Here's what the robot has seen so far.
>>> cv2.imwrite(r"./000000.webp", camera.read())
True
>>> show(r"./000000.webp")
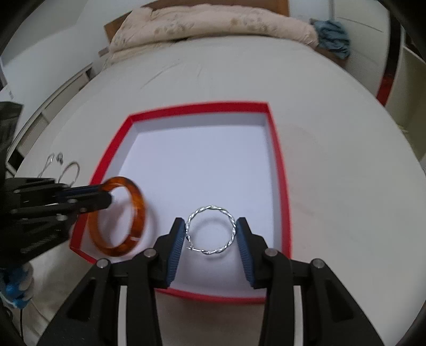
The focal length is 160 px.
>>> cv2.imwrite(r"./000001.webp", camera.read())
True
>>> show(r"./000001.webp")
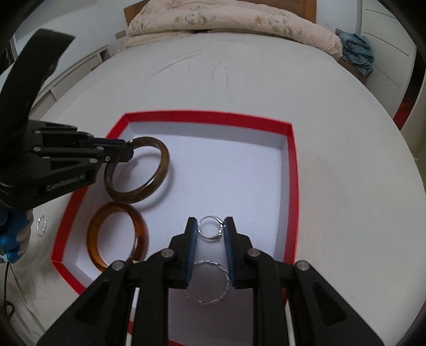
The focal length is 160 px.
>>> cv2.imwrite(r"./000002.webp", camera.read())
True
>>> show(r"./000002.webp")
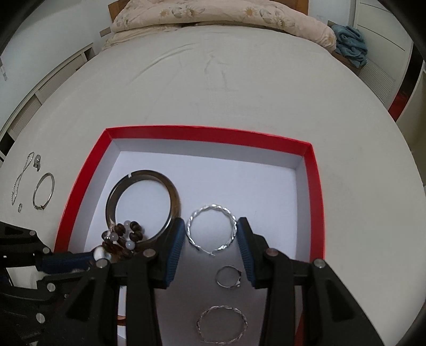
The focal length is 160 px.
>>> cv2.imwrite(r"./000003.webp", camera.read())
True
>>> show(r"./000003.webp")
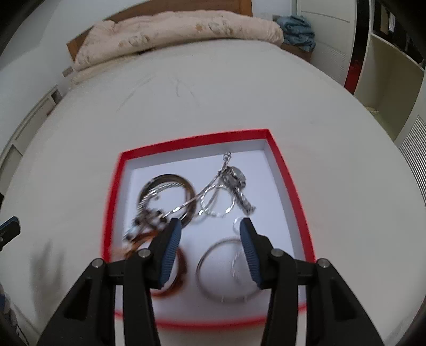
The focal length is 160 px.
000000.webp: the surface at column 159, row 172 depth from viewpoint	18.8 centimeters.
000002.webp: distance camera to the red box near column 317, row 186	9.8 centimeters.
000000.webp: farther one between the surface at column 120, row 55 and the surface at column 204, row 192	The surface at column 120, row 55.
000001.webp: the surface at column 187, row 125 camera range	17.9 centimeters.
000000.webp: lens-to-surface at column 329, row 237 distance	11.7 centimeters.
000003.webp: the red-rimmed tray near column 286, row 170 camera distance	16.1 centimeters.
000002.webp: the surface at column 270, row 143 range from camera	12.5 centimeters.
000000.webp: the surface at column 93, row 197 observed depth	11.6 centimeters.
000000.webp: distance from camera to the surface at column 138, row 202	13.5 centimeters.
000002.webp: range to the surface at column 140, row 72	31.9 centimeters.
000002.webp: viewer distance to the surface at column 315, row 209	9.6 centimeters.
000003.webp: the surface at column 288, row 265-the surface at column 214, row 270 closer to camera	The surface at column 288, row 265.
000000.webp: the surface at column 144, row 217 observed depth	13.3 centimeters.
